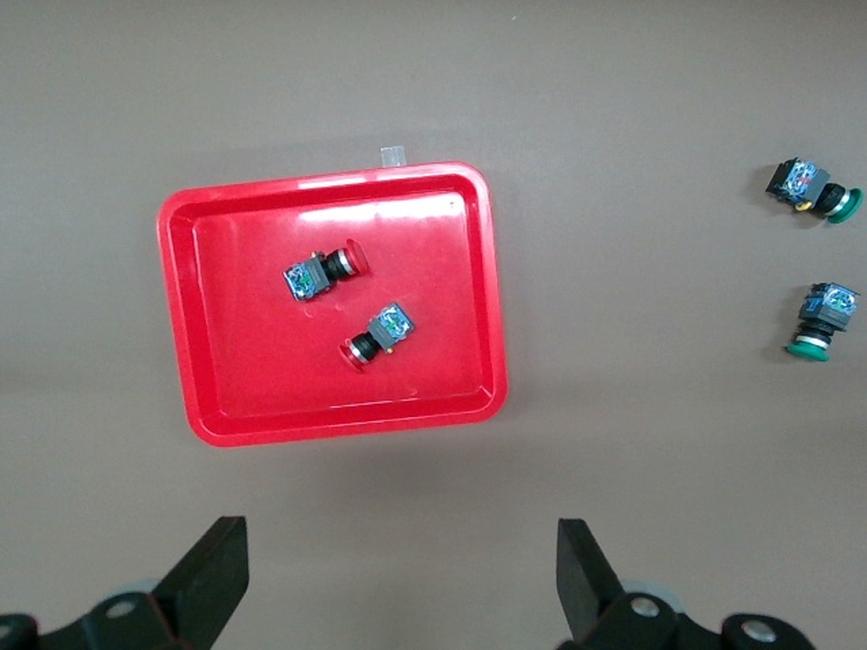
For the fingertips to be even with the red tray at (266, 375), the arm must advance 40.0 cm.
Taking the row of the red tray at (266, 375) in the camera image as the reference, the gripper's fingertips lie below it.
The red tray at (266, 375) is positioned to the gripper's left.
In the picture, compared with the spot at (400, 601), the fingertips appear higher.
